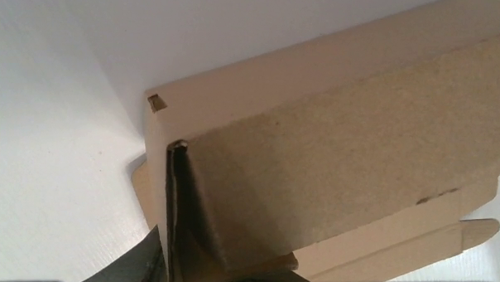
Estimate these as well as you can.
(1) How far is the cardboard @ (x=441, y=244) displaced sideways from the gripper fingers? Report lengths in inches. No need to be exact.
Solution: 7 in right.
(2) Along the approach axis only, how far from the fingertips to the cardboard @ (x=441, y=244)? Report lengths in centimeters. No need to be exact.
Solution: 5 cm.
